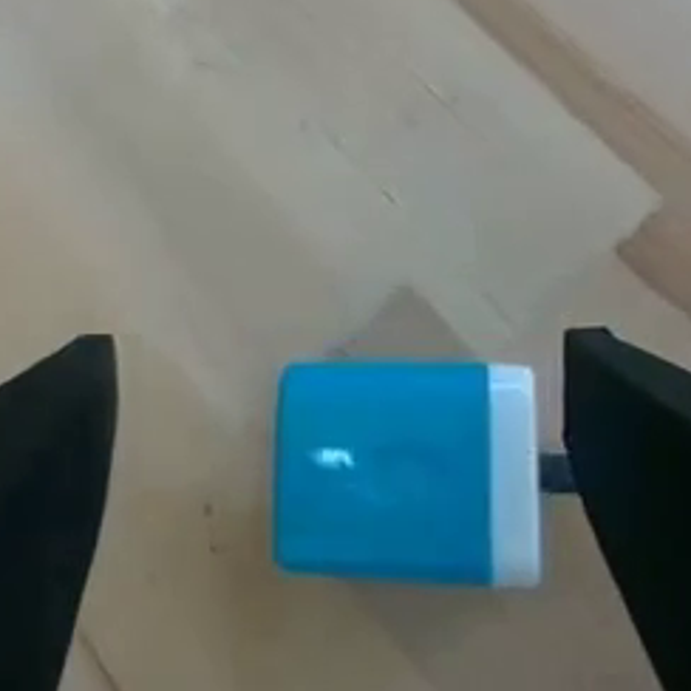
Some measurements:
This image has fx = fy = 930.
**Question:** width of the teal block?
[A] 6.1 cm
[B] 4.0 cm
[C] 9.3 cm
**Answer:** [B] 4.0 cm

